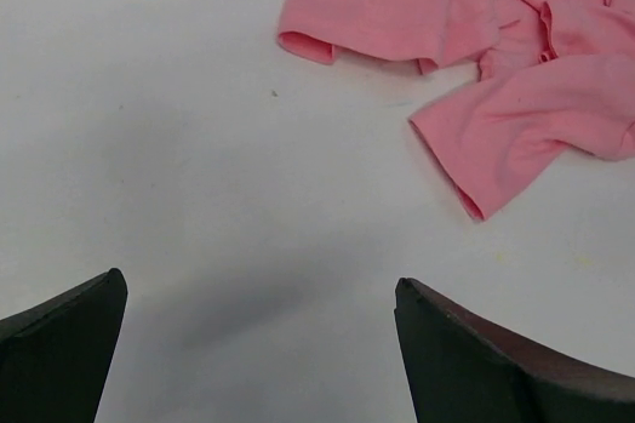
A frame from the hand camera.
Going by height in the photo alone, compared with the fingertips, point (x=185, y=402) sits lower.
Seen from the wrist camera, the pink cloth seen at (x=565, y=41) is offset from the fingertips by 218 mm to the right.
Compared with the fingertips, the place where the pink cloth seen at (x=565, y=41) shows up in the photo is higher.
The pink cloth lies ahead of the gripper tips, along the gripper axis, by 253 mm.
